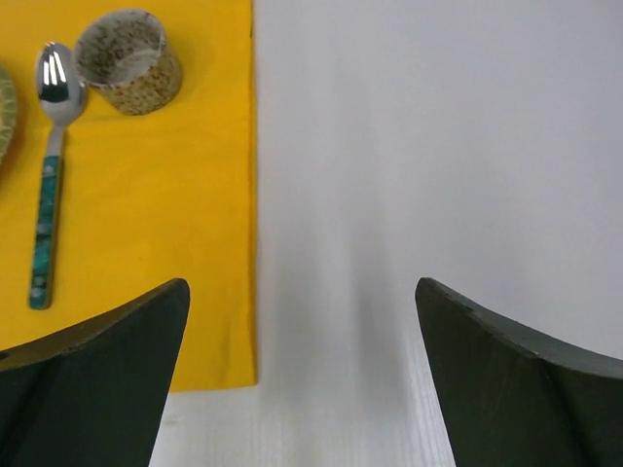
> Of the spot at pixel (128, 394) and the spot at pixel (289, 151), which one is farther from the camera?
spot at pixel (289, 151)
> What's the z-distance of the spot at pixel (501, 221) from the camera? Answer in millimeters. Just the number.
242
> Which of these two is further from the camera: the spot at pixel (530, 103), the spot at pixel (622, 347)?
spot at pixel (530, 103)
